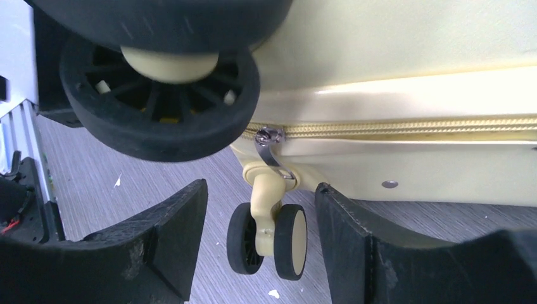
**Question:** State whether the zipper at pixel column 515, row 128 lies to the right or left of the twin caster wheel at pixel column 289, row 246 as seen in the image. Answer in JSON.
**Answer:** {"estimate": "right"}

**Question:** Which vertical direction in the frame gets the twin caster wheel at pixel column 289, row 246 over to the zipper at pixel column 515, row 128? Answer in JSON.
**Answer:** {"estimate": "up"}

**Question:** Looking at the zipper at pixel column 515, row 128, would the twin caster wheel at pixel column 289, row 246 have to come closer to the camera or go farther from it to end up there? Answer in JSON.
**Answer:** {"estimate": "closer"}

